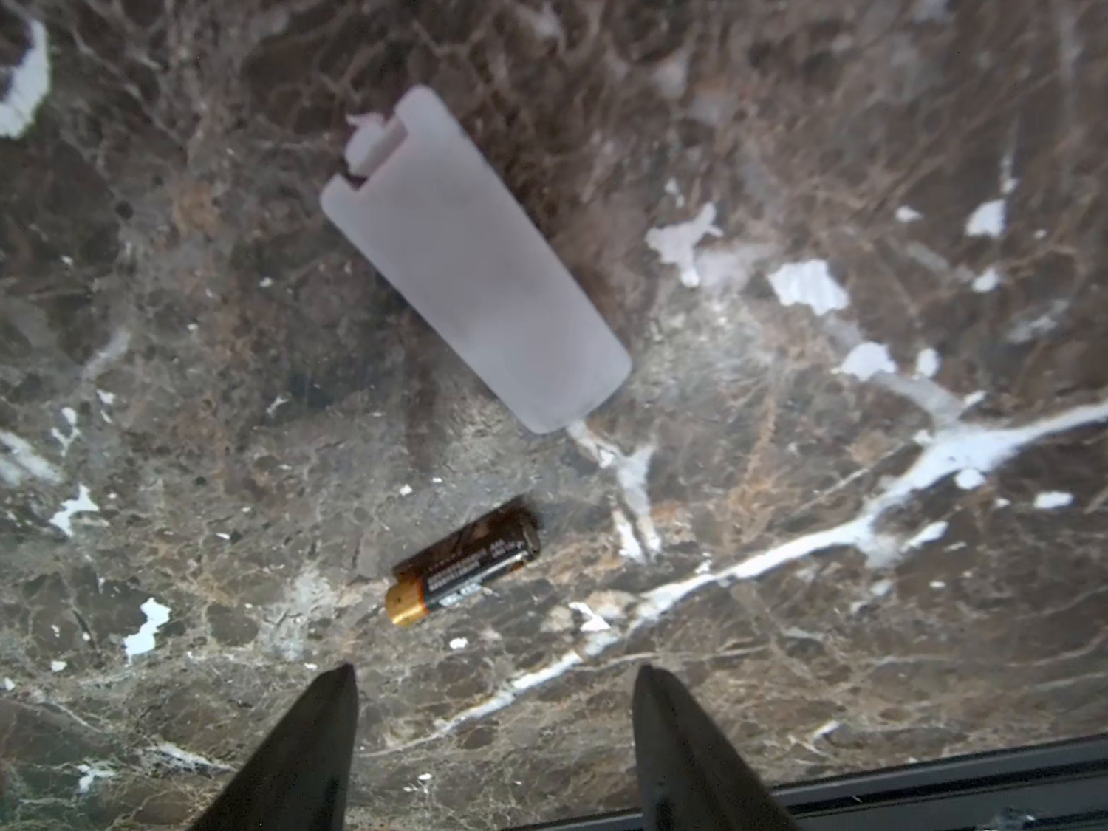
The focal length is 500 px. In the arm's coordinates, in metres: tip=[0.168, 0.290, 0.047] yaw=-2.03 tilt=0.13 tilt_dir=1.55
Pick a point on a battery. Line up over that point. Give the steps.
Battery: pixel (462, 563)
Where the gripper would land: (502, 573)
Error right in the image ≈ -0.010 m
Error up in the image ≈ 0.000 m
Image right, in the arm's axes = (cos(yaw), sin(yaw)) = (cos(-2.03), sin(-2.03)) = (-0.443, -0.896)
Image up, in the arm's axes = (-sin(yaw), cos(yaw)) = (0.896, -0.443)
Move = error right × image right + error up × image up = -0.010 × (-0.443, -0.896) + 0.000 × (0.896, -0.443) = (0.004, 0.009) m
Target = tip + move = (0.168, 0.290) + (0.004, 0.009) = (0.172, 0.299) m
Distance to move = √(0.004² + 0.009²) = 0.010 m
Lined up already (within 0.02 m)? 0.010 < 0.02, so yes
